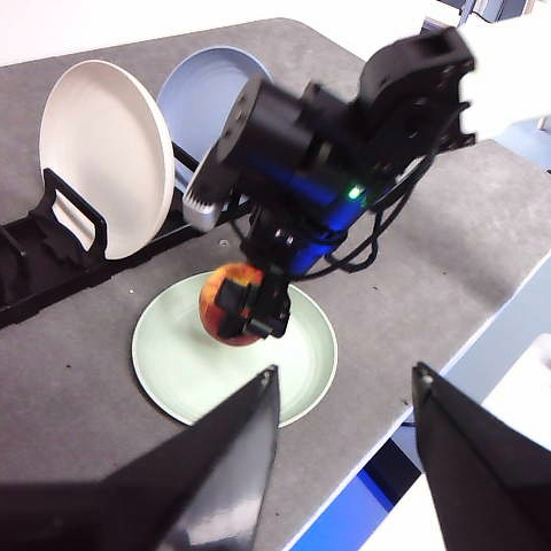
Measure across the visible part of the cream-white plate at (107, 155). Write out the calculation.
Physical size: about 19.3 cm
Edge pixels: (57, 80), (163, 223)
Size in the image = sqrt((163 - 57)^2 + (223 - 80)^2) = 178 px
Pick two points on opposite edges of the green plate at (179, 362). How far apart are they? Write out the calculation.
Physical size: about 20.2 cm
Edge pixels: (131, 346), (336, 351)
Size in the image = sqrt((336 - 131)^2 + (351 - 346)^2) = 205 px
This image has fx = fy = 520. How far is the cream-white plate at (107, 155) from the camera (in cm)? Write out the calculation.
Distance from the camera = focal length * physical size / size in the image = 520 * 19.3 / 178 = 56.4 cm
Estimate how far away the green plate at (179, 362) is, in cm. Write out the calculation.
Distance from the camera = focal length * physical size / size in the image = 520 * 20.2 / 205 = 51.2 cm
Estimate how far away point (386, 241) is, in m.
0.726
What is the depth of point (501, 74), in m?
0.321
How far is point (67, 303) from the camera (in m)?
0.545
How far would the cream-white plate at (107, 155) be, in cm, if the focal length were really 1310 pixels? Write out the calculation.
Distance from the camera = focal length * physical size / size in the image = 1310 * 19.3 / 178 = 142.0 cm
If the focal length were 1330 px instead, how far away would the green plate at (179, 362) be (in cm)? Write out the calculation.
Distance from the camera = focal length * physical size / size in the image = 1330 * 20.2 / 205 = 131.1 cm
